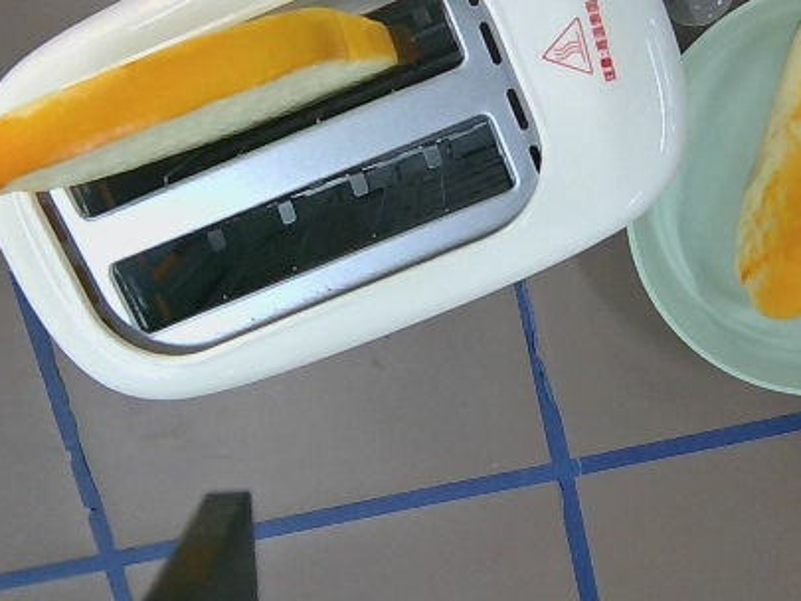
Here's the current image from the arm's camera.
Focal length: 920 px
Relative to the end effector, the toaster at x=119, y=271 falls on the left.
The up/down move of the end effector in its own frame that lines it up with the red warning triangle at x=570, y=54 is 3.2 in up.
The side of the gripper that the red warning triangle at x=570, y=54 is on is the right.
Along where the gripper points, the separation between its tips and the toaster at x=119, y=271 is 5.4 in.
